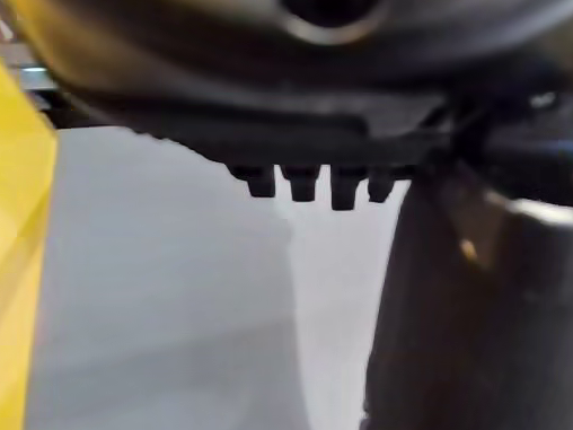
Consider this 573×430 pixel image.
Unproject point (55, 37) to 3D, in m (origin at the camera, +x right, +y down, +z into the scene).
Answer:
(-0.028, -0.022, 0.046)

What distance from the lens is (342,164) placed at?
0.198ft

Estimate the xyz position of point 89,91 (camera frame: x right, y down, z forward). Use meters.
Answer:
(-0.027, -0.017, 0.050)

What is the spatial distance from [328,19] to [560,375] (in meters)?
0.051

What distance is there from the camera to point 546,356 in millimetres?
37

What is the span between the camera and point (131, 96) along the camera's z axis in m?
0.049

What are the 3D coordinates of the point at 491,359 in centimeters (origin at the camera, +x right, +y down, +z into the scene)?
(2.7, 1.9, 4.1)

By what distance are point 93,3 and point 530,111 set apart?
0.055m

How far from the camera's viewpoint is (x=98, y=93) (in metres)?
0.050

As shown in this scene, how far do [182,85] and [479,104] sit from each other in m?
0.039

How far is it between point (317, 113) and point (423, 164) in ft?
0.066

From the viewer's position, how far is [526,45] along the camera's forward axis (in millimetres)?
38

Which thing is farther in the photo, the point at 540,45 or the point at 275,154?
the point at 275,154

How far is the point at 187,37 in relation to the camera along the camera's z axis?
43 millimetres

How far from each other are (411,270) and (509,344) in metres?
0.017

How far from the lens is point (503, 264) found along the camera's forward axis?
3.8 centimetres

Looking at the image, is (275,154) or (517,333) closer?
(517,333)

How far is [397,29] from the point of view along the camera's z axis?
4.0 cm

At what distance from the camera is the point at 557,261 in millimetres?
34
